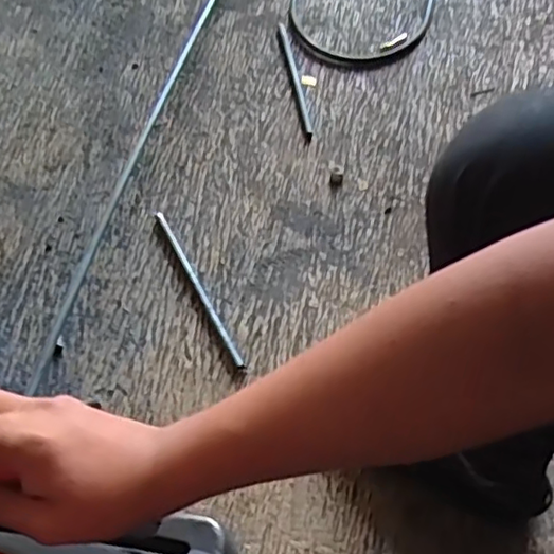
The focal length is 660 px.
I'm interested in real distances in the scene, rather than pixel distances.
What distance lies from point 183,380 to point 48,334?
182mm

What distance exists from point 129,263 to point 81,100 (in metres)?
0.320

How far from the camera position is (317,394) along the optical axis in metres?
0.314

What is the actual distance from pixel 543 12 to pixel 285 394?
991 millimetres

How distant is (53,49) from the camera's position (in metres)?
1.086

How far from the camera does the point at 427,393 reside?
294 mm

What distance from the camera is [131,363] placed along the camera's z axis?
0.782 metres

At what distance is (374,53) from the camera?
1040 mm

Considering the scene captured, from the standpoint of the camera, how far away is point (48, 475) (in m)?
0.346

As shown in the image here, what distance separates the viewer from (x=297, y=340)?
2.585 feet

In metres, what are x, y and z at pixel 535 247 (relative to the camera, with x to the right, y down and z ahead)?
(0.104, -0.012, 0.265)

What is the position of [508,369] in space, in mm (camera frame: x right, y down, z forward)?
(97, 38, 273)

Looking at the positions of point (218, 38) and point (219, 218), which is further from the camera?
point (218, 38)

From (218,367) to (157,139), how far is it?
37.8 cm

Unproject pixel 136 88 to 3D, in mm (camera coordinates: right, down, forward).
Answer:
(-218, -292, 1017)

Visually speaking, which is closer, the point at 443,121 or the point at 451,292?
the point at 451,292

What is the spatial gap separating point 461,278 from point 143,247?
64.2cm

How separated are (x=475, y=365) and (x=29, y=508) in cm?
24.3

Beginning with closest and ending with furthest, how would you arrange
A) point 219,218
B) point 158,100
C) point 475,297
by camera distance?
point 475,297 < point 219,218 < point 158,100

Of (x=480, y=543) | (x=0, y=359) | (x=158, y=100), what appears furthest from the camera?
(x=158, y=100)

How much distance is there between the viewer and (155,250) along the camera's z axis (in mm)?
860

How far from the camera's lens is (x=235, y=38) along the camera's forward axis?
1.066m

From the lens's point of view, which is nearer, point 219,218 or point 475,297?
point 475,297
